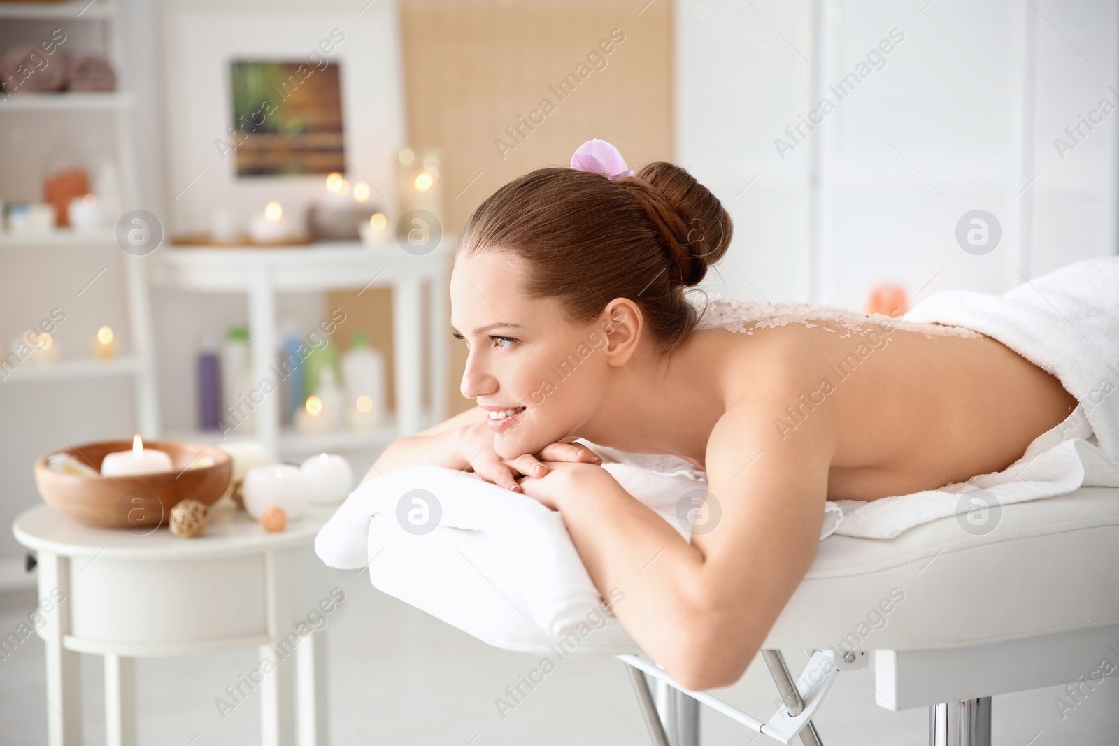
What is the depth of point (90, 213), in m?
2.586
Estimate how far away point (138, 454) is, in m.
1.443
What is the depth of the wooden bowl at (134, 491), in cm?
139.0
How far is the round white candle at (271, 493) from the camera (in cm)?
144.6
